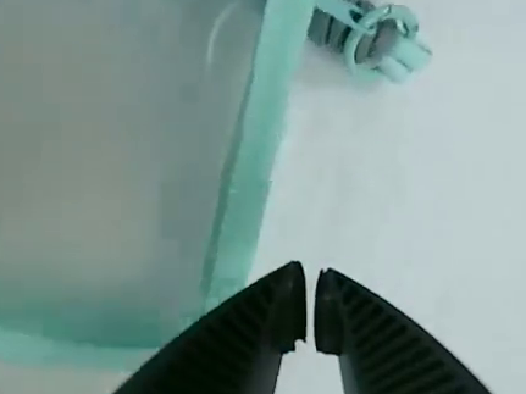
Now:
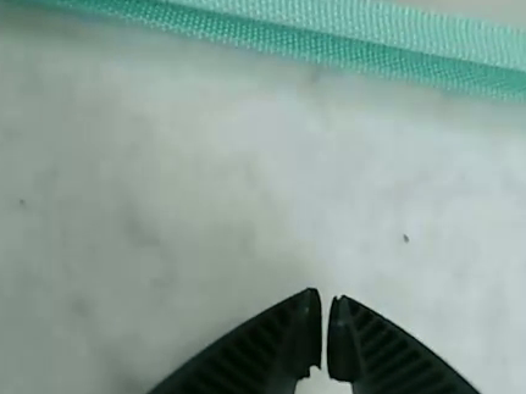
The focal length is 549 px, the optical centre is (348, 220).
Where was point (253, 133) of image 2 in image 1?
out of view
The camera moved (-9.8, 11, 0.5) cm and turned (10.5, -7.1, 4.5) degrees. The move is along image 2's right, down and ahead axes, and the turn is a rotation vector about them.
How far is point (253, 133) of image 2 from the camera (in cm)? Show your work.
In image 1: out of view, so can't triangulate
Depth: about 15.1 cm
